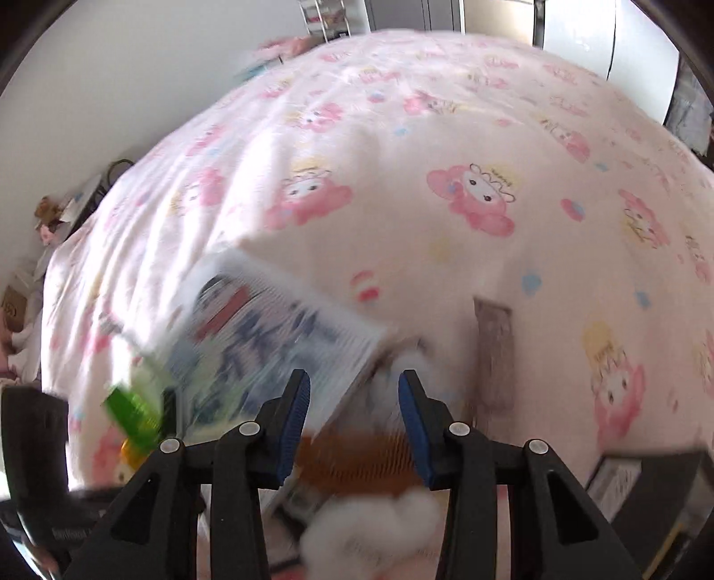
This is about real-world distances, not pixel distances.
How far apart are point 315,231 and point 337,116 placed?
0.198 m

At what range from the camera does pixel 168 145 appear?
390 millimetres

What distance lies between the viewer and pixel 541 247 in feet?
0.561

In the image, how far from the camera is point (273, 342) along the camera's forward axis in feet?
0.567

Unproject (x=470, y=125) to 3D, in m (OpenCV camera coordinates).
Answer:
(0.133, -0.205, 0.241)

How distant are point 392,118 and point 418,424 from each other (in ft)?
1.037

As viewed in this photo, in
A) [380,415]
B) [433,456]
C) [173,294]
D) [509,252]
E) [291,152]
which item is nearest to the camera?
[433,456]

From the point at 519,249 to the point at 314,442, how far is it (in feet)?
0.623

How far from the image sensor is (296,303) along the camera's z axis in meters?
0.183

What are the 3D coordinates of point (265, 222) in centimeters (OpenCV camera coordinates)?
(-7.4, -7.2, 22.1)

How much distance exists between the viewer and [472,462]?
60mm

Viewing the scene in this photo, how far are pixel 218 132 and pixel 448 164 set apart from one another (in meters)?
0.358

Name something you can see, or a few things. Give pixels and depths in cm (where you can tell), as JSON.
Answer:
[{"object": "brown sachet", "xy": [493, 353], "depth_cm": 15.0}, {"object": "corn packet", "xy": [134, 411]}, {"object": "brown wooden comb", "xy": [357, 464]}, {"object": "white fluffy puff", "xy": [371, 531]}, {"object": "printed pack", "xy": [272, 348], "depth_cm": 17.1}, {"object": "pink cartoon bedspread", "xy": [402, 179], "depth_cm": 21.6}]

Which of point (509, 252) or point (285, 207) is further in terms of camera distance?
point (285, 207)

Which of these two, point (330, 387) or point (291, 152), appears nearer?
point (330, 387)

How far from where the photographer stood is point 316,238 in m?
0.204

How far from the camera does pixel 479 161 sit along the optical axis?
0.698ft

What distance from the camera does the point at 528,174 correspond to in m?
0.199
